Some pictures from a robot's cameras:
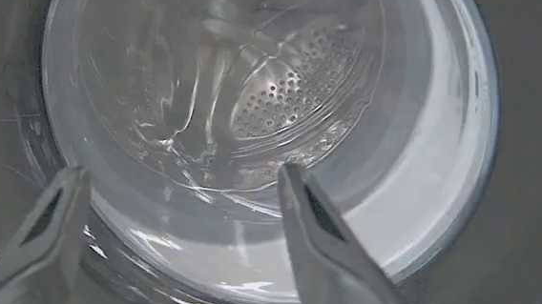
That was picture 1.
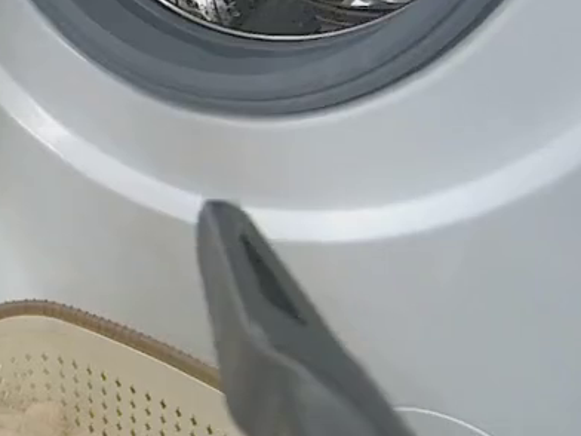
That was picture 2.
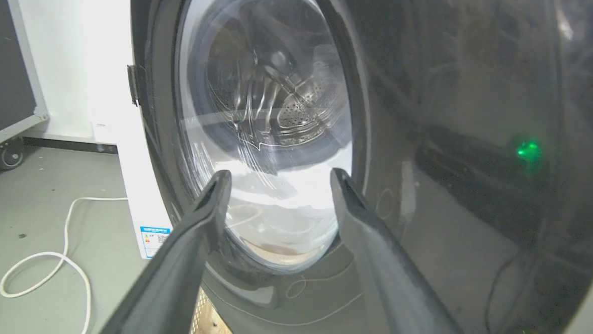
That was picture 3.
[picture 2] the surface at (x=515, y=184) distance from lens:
41.7 cm
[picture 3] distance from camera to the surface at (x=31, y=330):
44.7 cm
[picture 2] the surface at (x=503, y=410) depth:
50.3 cm
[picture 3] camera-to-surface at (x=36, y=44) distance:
78.9 cm
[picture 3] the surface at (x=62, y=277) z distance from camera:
55.0 cm
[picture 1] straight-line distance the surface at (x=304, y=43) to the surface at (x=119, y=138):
18.8 cm
